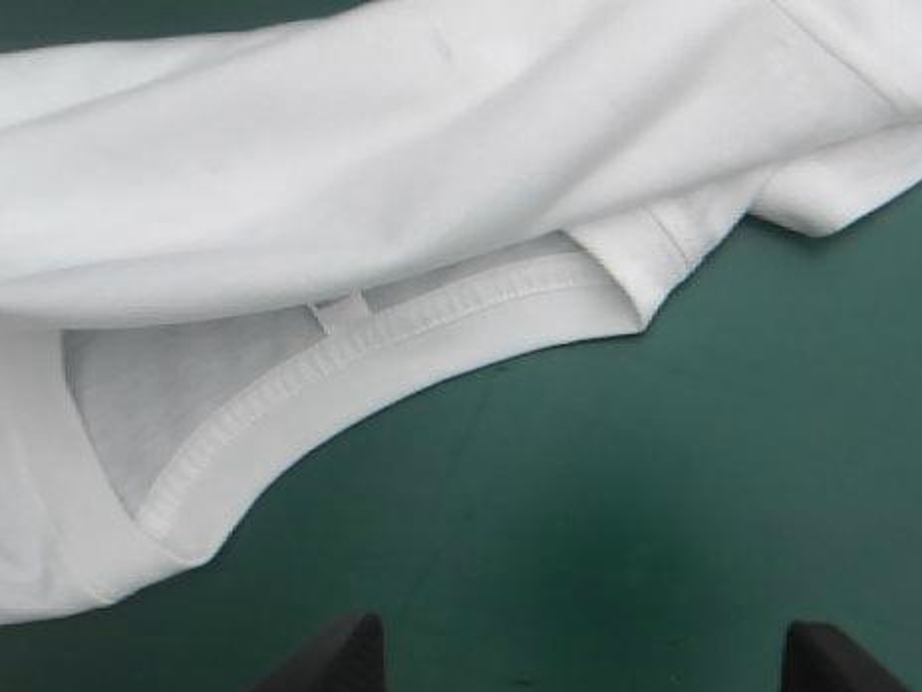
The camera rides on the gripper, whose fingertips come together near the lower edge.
The Euclidean distance from the gripper fingertips to the T-shirt located at (217,247) is 7.2 inches.
